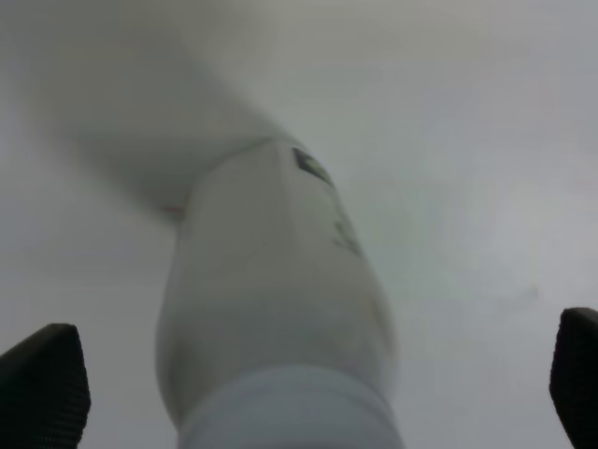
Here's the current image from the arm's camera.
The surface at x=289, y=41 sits 20 centimetres from the camera.
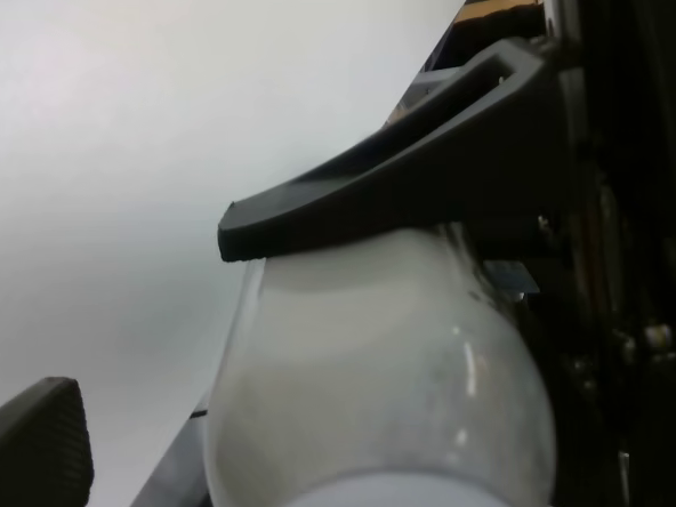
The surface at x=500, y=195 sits 12 centimetres from the camera.
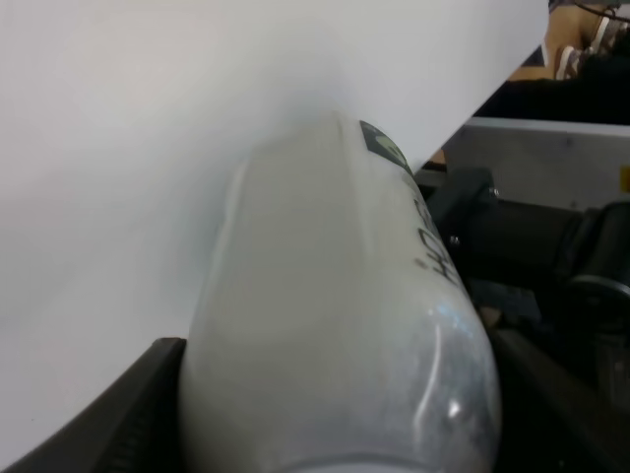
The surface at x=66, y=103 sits 30 centimetres from the camera.
